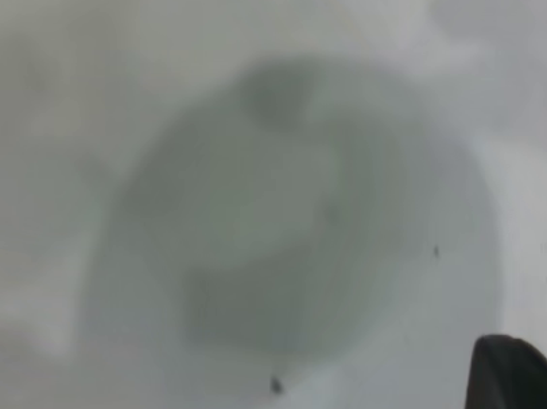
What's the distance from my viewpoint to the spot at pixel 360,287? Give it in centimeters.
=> 31.8 centimetres.
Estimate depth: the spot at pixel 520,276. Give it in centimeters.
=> 35.1 centimetres.
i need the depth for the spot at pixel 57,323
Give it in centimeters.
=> 26.5 centimetres.
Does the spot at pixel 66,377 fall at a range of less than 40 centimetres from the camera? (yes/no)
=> Yes.
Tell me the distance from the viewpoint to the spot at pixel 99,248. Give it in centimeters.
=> 27.5 centimetres.
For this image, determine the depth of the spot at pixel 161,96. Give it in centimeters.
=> 29.4 centimetres.
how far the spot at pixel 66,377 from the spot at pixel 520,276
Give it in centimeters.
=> 19.2 centimetres.
